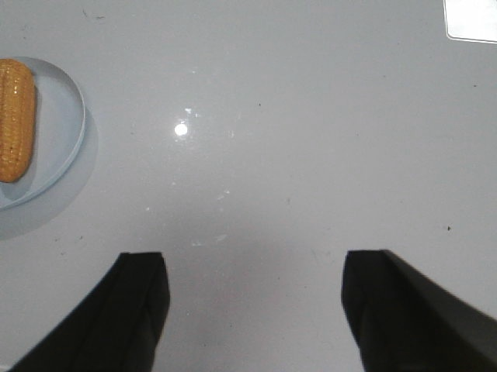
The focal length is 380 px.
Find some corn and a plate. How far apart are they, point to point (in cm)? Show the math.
Corn: pixel (15, 116), depth ≈ 37.8 cm
Plate: pixel (66, 139), depth ≈ 40.5 cm
Gap in the image plane ≈ 4.2 cm
Depth gap = 40.5 − 37.8 = 2.7 cm
Distance = √(gap in the image plane² + depth gap²) = √(4.2² + 2.7²) = 5.0 cm
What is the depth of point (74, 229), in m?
0.365
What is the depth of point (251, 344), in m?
0.322
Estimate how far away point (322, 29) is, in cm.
46.5
